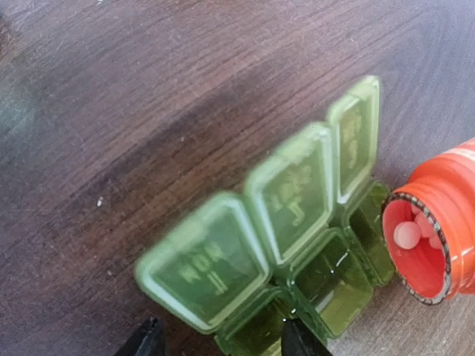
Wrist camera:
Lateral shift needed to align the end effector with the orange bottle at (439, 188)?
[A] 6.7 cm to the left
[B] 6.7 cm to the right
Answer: B
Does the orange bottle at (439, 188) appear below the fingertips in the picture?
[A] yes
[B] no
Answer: B
